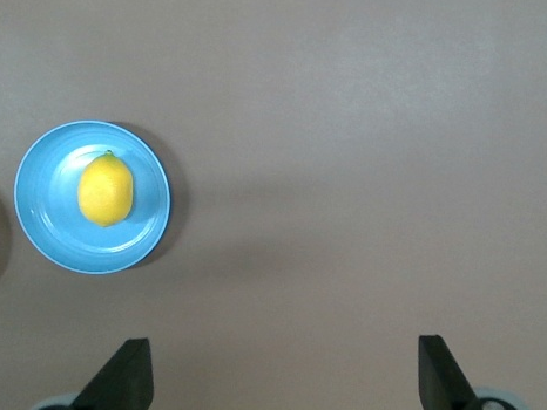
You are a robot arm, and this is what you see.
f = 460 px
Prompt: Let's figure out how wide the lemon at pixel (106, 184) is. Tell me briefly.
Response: 7.5 cm or so.

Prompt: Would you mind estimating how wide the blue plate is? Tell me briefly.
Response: The blue plate: about 20.0 cm.

